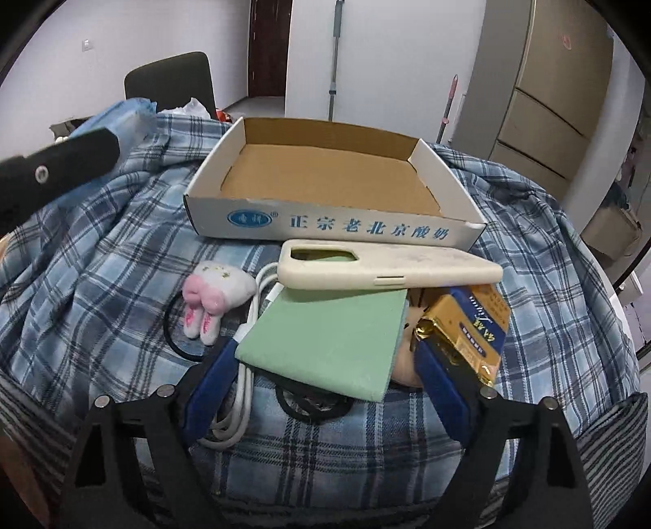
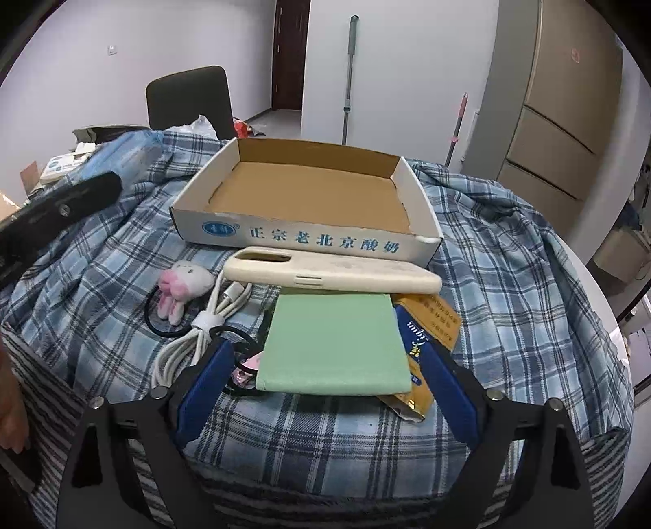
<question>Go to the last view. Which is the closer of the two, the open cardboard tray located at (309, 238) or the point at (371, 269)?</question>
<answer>the point at (371, 269)</answer>
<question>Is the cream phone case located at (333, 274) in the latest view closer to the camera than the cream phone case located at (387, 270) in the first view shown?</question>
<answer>no</answer>
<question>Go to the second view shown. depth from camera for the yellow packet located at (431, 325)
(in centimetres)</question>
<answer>roughly 15.3 cm</answer>
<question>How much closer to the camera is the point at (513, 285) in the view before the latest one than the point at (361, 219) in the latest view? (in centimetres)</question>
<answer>8.2 cm</answer>
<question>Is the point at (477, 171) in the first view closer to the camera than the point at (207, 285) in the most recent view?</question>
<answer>no</answer>
